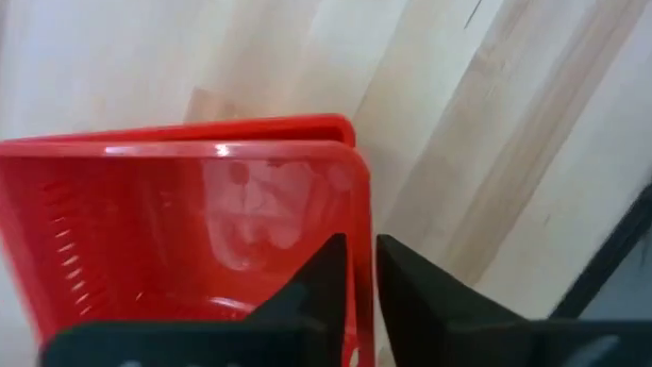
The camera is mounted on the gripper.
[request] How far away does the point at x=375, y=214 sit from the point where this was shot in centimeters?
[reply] 22.4
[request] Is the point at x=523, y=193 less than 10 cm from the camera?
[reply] Nope
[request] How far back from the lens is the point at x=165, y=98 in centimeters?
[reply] 20.1
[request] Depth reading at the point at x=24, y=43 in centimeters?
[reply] 19.0
